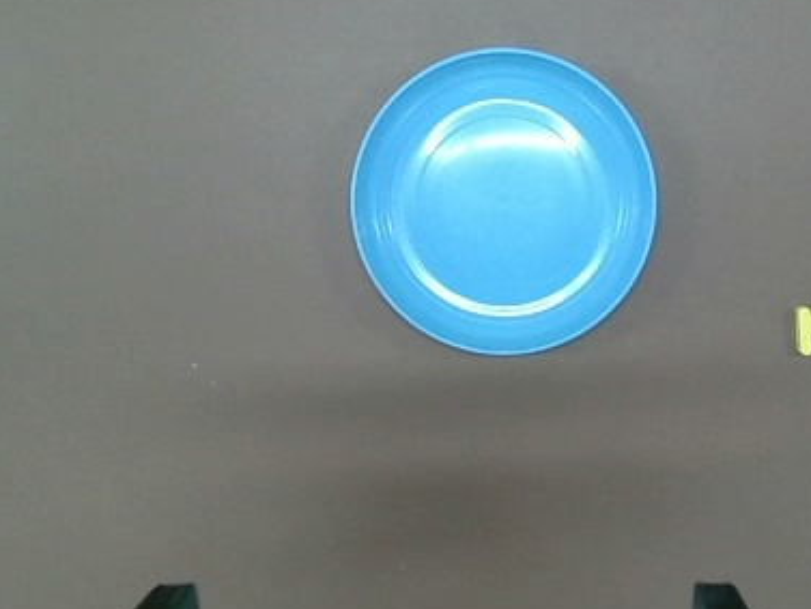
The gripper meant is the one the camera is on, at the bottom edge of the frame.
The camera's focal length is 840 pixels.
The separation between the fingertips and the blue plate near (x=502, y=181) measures 41.3 cm.
